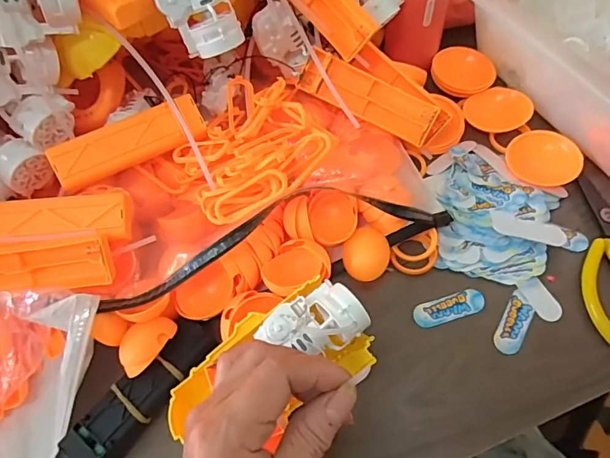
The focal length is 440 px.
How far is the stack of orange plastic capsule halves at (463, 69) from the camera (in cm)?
40.4
